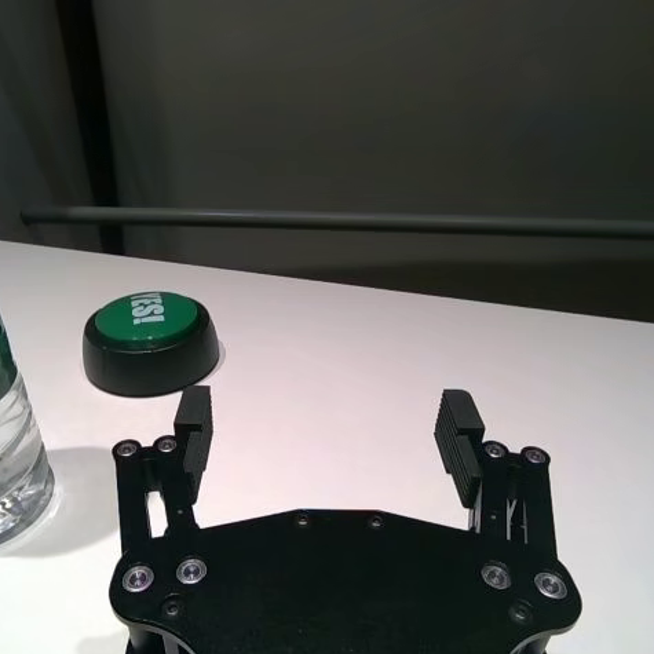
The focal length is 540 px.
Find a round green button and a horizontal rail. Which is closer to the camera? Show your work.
Round green button: at (150, 343), depth: about 31.7 cm
Horizontal rail: at (397, 225), depth: about 73.9 cm
Compare the depths: 31.7 < 73.9
Closer to the camera: round green button
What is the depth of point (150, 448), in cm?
14.4
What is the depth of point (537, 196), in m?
0.901
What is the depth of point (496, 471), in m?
0.136
